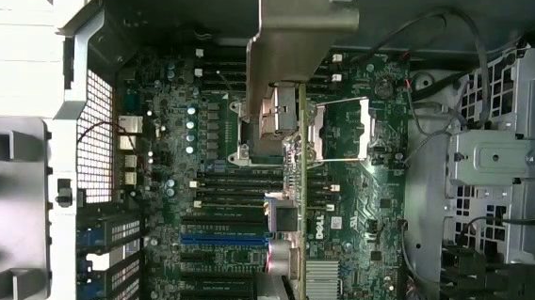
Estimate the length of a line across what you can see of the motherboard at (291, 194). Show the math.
Real size ≈ 30.1 cm
Endpoints: (126, 194), (403, 194)
Size in the image = 403 - 126 = 277 px
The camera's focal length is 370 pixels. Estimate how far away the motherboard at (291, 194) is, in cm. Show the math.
Depth = focal length * real size / size in the image = 370 * 30.1 / 277 = 40.2 cm
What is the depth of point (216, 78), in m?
0.395
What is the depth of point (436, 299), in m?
0.411
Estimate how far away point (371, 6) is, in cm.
30.1
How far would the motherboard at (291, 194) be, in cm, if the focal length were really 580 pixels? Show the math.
Depth = focal length * real size / size in the image = 580 * 30.1 / 277 = 63.0 cm
